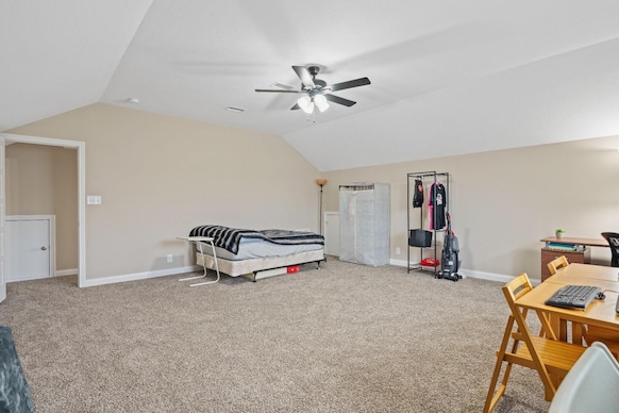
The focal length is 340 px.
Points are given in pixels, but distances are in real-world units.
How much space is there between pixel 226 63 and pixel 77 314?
310 cm

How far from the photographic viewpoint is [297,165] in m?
7.51

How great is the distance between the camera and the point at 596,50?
318 centimetres

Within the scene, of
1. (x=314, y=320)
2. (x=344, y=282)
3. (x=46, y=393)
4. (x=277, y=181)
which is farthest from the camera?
(x=277, y=181)

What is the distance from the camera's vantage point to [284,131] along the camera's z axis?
6.78 meters

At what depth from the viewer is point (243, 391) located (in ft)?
7.07

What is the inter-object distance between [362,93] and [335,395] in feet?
12.0

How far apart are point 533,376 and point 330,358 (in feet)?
4.57

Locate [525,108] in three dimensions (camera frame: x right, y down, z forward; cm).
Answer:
(273, -124, 424)

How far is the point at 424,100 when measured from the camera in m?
4.69

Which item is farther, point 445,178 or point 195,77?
point 445,178

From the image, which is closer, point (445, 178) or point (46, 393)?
point (46, 393)

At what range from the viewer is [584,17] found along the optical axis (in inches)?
104

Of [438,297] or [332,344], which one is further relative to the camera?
[438,297]

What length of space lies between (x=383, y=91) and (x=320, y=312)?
9.53 ft

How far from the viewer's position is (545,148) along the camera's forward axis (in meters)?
4.78

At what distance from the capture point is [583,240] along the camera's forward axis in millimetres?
4255

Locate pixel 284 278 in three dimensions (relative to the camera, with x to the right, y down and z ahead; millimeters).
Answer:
(-392, 1125, 5299)

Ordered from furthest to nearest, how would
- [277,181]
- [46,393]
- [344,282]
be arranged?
[277,181] > [344,282] > [46,393]

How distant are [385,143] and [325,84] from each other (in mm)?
2545

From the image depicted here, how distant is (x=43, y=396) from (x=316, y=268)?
4348mm

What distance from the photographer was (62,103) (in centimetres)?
420

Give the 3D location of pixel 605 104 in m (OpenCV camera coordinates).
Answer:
(3.37, -1.16, 3.81)
